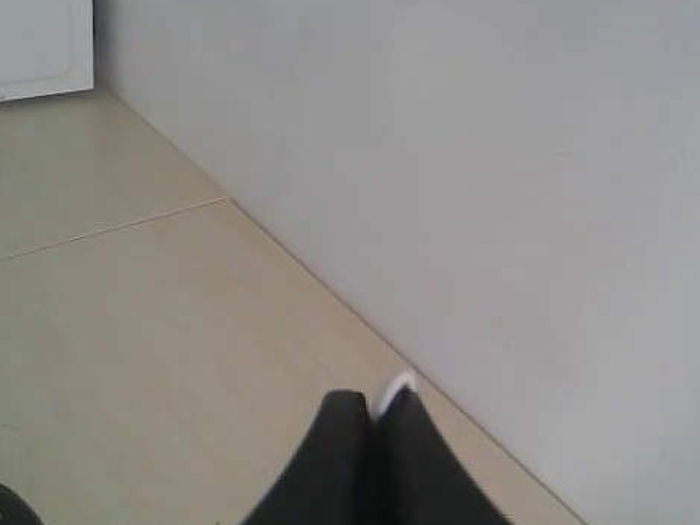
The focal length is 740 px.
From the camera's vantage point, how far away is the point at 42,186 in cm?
111.2

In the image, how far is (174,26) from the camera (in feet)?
3.747

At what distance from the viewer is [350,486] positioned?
0.088m

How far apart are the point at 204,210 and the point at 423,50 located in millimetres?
495

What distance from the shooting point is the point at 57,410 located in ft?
2.644

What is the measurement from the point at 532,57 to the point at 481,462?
1.490 feet

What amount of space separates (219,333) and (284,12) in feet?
1.349

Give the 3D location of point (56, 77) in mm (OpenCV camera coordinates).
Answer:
(-504, -319, 1282)

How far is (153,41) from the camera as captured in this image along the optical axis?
3.972ft

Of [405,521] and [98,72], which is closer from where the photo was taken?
[405,521]

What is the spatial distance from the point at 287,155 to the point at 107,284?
29.2 cm

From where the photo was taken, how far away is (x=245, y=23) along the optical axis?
0.997 m

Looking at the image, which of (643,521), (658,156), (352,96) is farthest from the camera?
(352,96)

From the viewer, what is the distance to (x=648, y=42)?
583mm

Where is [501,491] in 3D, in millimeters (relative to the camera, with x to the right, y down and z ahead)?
(167, 252, 824)

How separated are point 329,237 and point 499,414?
0.327 m

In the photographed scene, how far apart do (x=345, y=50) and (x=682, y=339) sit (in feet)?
1.584

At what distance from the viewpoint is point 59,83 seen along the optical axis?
4.232ft

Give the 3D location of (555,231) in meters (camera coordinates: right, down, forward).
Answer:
(0.199, -0.030, 0.712)

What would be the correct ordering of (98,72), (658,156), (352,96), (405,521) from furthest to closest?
(98,72) → (352,96) → (658,156) → (405,521)

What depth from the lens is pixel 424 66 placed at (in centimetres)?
77.4

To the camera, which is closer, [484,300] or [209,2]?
[484,300]

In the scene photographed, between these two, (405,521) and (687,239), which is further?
(687,239)
